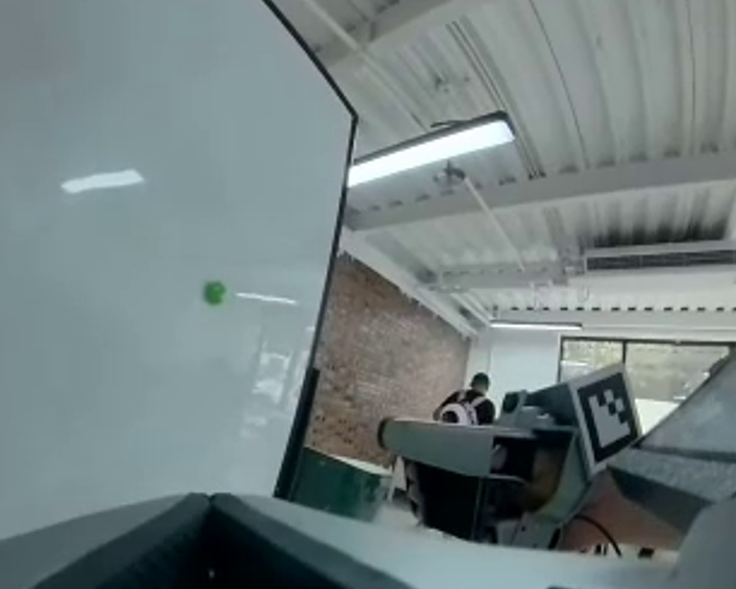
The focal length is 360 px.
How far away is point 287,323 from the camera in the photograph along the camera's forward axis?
2.031ft

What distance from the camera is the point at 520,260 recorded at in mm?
4096

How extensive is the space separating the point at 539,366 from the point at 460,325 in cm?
132.4

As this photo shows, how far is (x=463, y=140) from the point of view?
215.8 centimetres

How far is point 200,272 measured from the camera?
0.438m

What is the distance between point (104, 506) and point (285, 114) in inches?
26.40

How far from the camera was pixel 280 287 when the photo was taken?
1.958 ft

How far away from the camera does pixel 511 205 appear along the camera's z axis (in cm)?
313.9

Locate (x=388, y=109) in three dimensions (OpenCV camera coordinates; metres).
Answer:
(0.203, -1.265, 2.489)

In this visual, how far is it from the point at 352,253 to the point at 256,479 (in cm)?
345.5

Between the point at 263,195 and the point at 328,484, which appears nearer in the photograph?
the point at 263,195

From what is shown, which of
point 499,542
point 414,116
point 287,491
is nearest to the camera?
point 499,542

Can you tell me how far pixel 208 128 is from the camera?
44.1 centimetres

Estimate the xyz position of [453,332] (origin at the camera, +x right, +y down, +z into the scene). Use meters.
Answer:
(1.329, 0.583, 5.957)

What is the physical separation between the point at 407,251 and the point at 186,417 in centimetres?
439.6

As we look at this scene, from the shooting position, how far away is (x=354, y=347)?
12.819 feet

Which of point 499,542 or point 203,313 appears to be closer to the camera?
point 499,542

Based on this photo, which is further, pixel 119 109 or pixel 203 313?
pixel 203 313

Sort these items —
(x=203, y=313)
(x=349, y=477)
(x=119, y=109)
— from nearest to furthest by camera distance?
(x=119, y=109) < (x=203, y=313) < (x=349, y=477)

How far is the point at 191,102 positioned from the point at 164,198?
0.482 ft

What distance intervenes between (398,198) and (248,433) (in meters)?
3.411

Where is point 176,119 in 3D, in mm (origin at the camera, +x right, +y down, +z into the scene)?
(-224, -231, 390)

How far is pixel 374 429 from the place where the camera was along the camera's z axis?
4185 mm
